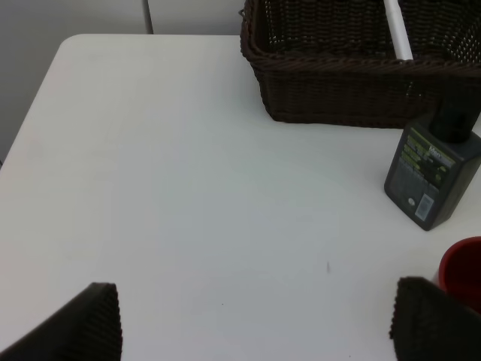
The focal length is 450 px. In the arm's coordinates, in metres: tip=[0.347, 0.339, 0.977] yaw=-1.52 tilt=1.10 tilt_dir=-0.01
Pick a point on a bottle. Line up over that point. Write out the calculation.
Bottle: pixel (432, 173)
Going straight down, the gripper lands: below the image
Offset right in the image ≈ 0.186 m
Offset up in the image ≈ 0.211 m
Image right, in the arm's axes = (cos(yaw), sin(yaw)) = (cos(-1.52), sin(-1.52)) = (0.051, -0.999)
Image up, in the arm's axes = (-sin(yaw), cos(yaw)) = (0.999, 0.051)
Move = offset right × image right + offset up × image up = 0.186 × (0.051, -0.999) + 0.211 × (0.999, 0.051) = (0.220, -0.175) m
Target = tip + move = (0.347, 0.339) + (0.220, -0.175) = (0.567, 0.164) m
Distance to move = √(0.220² + (-0.175)²) = 0.281 m
Lined up before the move (within 0.02 m)? 0.281 ≥ 0.02, so no
